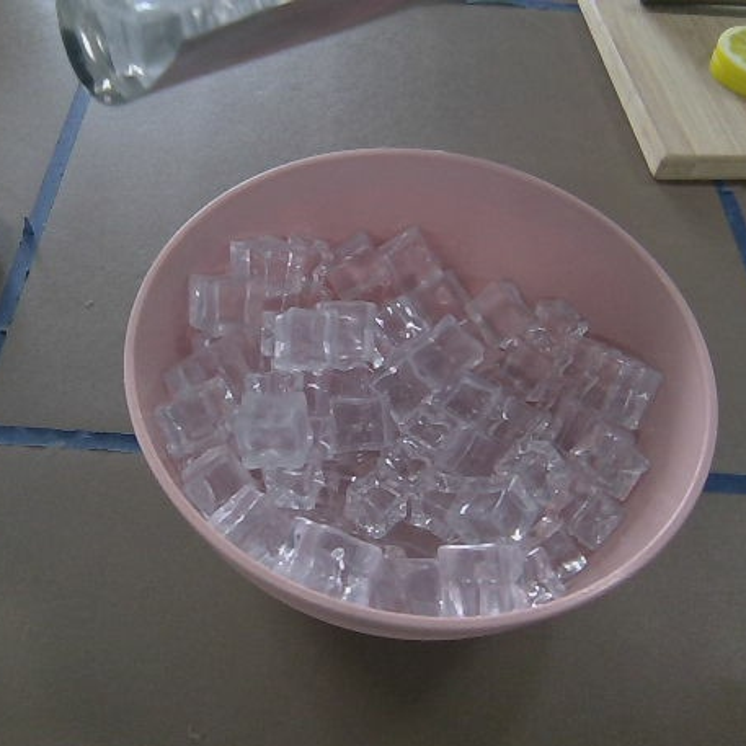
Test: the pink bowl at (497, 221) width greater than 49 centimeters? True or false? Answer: false
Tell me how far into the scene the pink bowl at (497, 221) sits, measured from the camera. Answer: about 32.3 centimeters
